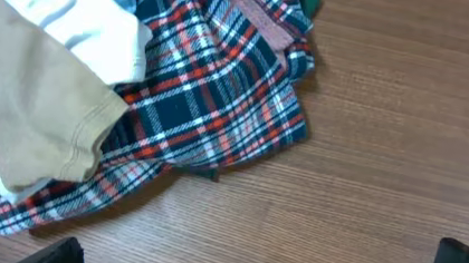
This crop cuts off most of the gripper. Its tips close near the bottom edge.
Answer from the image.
(1) In the wrist cam view, is the clothes at <5, 83> up or down from where the gripper points, and by how much?
Solution: 5 millimetres up
(2) How much do the fingers need to go left or right to get in line with the clothes at <5, 83>?
Solution: 147 millimetres to the left
